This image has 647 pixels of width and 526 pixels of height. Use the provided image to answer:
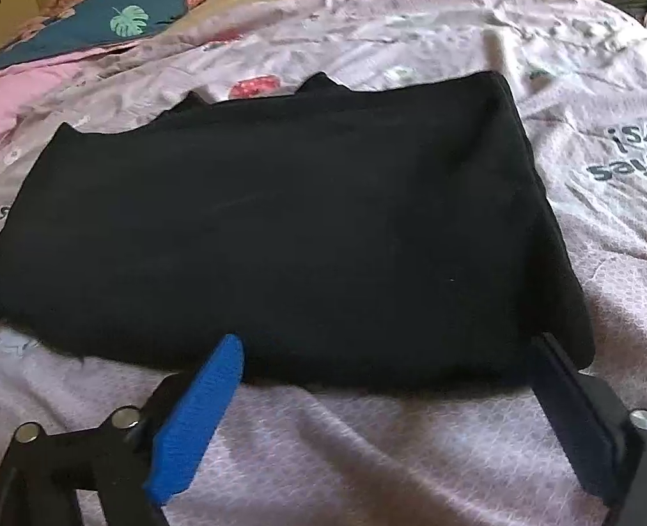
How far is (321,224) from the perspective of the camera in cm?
19.1

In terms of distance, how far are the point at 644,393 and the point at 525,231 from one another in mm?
85

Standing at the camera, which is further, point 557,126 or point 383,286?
point 557,126

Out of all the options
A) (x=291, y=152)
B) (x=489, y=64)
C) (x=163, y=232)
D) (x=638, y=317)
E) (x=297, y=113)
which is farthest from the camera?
(x=489, y=64)

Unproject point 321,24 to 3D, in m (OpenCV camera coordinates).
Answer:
(-0.013, -0.341, 0.493)

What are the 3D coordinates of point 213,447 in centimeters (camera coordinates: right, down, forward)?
(-4.5, 7.1, 13.7)

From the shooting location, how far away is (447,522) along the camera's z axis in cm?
10.1

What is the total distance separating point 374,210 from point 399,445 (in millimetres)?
114

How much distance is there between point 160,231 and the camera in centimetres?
21.4

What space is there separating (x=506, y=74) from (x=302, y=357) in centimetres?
28.9

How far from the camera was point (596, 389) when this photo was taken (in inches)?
2.71

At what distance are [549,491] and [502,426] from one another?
3.0 cm

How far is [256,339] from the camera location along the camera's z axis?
0.515ft

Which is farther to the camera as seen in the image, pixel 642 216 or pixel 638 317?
pixel 642 216

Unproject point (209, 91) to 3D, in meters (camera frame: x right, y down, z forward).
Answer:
(-0.125, -0.175, 0.372)

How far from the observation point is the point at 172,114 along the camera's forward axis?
32.7 centimetres

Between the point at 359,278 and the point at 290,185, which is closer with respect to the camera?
the point at 359,278

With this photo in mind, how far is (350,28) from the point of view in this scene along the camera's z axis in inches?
18.23

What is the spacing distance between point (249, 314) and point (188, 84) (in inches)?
14.62

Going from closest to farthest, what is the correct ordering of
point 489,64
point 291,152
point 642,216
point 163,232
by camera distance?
point 642,216 < point 163,232 < point 291,152 < point 489,64

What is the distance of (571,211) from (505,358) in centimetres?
9.6

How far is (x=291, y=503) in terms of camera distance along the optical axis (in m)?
0.119

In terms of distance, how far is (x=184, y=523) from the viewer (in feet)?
0.393
